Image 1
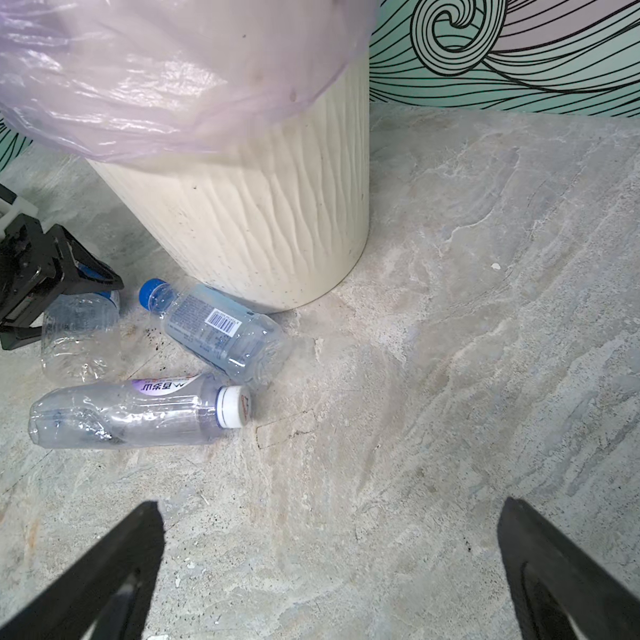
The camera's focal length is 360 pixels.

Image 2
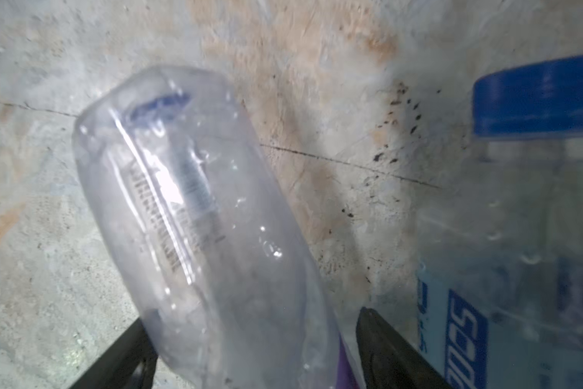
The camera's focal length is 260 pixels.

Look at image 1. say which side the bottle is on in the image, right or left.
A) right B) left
B)
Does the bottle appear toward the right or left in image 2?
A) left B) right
B)
